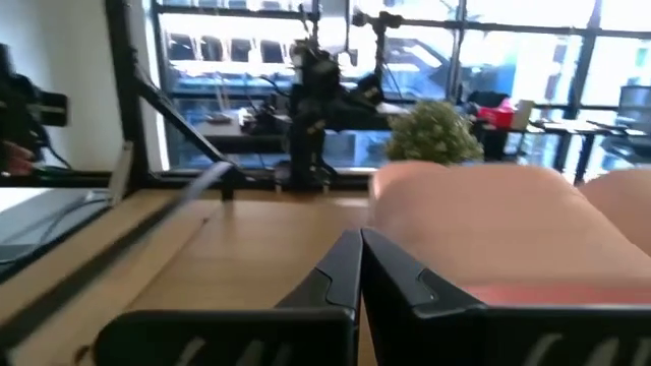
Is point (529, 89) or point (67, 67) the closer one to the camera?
point (67, 67)

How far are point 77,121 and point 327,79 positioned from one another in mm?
3462

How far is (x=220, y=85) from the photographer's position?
3.375 m

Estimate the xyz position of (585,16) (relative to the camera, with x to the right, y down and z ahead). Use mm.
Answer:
(2875, -1908, 3719)

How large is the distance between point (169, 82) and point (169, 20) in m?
0.583

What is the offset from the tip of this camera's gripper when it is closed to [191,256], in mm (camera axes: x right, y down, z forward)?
(-210, 84, 362)

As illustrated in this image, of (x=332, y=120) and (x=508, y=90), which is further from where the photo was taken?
(x=508, y=90)

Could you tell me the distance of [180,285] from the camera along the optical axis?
1.328ft

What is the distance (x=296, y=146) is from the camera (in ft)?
2.335

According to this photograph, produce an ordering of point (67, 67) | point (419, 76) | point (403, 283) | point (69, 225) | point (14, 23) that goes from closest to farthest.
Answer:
1. point (403, 283)
2. point (69, 225)
3. point (14, 23)
4. point (67, 67)
5. point (419, 76)

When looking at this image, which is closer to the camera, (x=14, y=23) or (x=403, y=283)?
(x=403, y=283)

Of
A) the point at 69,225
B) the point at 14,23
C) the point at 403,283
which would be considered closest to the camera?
the point at 403,283

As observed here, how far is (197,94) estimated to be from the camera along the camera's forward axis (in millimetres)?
3390

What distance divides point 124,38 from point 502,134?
2.733 m

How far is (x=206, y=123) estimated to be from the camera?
123.0 cm

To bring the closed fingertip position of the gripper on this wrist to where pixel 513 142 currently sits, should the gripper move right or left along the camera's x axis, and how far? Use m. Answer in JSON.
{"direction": "right", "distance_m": 1.667}

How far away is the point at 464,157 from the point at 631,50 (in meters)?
4.525

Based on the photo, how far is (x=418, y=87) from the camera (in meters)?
3.822

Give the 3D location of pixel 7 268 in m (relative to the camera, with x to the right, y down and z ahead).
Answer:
(-0.413, 0.107, 0.419)

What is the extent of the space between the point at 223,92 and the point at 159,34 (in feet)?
2.601

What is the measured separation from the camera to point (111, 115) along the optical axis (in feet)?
10.393

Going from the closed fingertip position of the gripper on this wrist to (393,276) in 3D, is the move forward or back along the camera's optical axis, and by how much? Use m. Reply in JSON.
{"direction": "back", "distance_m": 0.038}

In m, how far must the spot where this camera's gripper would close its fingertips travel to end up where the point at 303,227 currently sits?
0.478

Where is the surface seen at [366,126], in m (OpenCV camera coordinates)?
(0.064, -0.106, 0.599)

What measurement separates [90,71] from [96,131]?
552mm

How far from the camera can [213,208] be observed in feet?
2.102

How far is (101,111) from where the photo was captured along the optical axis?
313.5 centimetres
